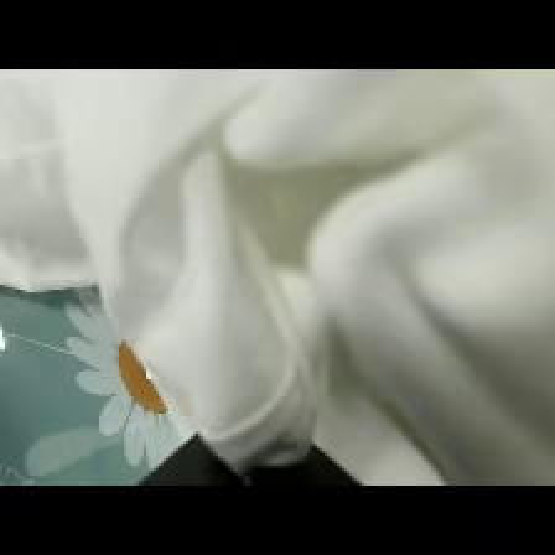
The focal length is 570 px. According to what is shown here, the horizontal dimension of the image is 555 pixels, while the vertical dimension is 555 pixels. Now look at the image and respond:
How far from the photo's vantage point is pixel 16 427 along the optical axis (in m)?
0.369

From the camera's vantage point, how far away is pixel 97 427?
1.047 feet

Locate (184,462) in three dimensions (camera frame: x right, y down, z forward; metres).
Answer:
(-0.014, 0.039, 0.144)

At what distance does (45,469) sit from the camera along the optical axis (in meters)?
0.373

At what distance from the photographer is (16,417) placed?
1.204ft

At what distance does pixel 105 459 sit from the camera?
32.4 centimetres

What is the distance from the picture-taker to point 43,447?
14.33 inches

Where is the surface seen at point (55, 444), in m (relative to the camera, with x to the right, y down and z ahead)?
(-0.115, 0.085, 0.354)

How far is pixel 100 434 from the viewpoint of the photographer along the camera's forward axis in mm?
320

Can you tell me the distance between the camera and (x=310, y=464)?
0.142 metres

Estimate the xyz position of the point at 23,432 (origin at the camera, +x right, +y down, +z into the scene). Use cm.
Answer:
(-14.0, 8.0, 36.8)

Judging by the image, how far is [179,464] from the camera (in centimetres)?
14.2
